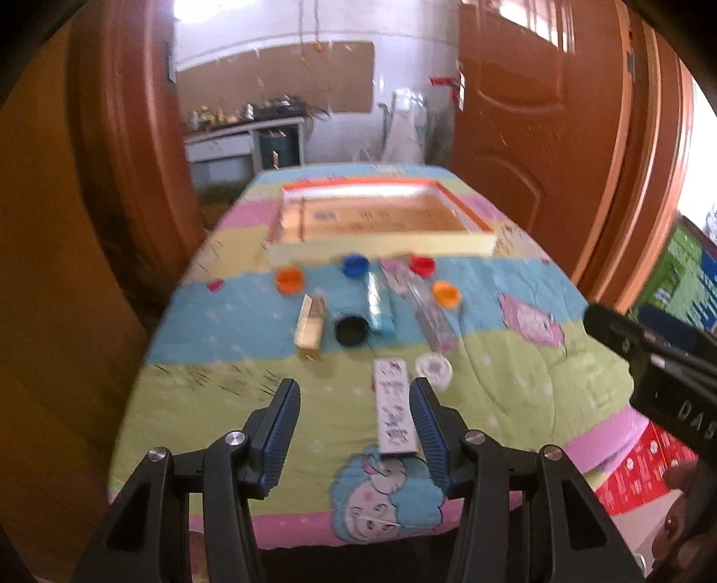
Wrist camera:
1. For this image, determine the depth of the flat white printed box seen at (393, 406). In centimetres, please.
17.8 cm.
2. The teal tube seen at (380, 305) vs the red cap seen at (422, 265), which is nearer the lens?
The teal tube.
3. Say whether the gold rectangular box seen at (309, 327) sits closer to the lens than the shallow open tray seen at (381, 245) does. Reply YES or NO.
YES.
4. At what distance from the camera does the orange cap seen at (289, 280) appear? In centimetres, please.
28.2 cm.
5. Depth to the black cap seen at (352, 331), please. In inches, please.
9.0 in.
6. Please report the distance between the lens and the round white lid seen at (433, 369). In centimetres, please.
19.5 cm.
